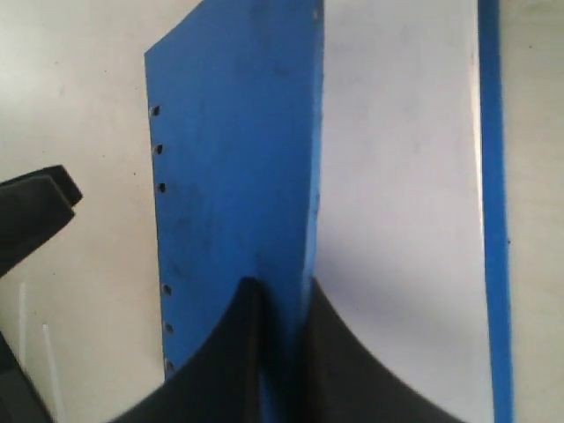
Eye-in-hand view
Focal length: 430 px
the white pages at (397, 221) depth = 14 centimeters.
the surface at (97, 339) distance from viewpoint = 31 centimeters.
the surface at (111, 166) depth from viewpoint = 28 centimeters.
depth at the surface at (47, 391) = 39 centimeters.
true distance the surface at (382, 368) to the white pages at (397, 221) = 7 centimeters.
